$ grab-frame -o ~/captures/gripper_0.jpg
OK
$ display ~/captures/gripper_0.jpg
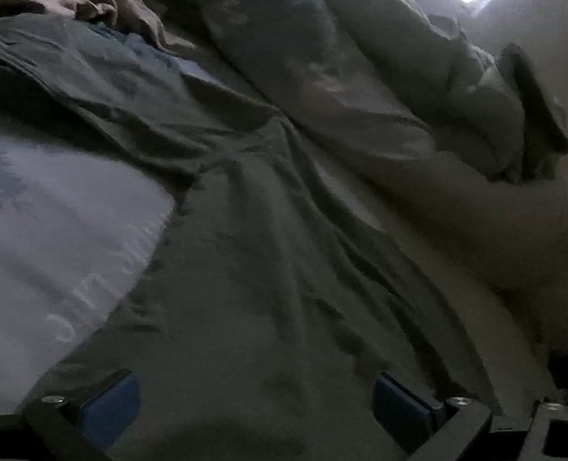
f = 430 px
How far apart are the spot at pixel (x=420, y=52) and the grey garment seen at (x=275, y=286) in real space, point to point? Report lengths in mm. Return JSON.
{"result_mm": 639}
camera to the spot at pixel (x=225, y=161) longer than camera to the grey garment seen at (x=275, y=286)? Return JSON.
{"result": true}
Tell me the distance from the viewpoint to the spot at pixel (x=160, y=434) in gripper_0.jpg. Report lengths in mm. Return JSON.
{"result_mm": 198}
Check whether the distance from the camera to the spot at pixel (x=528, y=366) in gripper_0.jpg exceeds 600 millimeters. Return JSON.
{"result": true}
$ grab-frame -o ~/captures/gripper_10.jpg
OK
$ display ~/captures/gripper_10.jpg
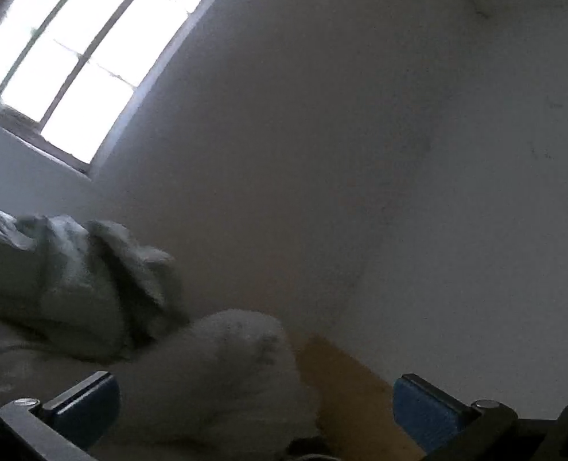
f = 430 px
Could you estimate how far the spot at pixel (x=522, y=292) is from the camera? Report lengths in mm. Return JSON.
{"result_mm": 1174}
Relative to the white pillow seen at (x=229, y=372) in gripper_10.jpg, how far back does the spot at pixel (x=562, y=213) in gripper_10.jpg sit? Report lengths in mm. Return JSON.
{"result_mm": 246}
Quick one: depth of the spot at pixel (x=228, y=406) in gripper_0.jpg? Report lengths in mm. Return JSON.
{"result_mm": 237}
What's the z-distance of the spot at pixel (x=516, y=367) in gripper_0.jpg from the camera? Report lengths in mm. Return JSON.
{"result_mm": 738}
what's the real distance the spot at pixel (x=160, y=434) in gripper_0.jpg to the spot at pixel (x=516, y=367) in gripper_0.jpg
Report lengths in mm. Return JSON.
{"result_mm": 773}
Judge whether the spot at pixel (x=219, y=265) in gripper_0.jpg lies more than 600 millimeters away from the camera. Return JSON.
{"result": false}
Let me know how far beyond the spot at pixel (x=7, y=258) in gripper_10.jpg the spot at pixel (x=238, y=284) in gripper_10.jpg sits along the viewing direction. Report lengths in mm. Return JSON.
{"result_mm": 769}
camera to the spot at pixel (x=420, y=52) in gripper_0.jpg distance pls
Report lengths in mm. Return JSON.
{"result_mm": 763}
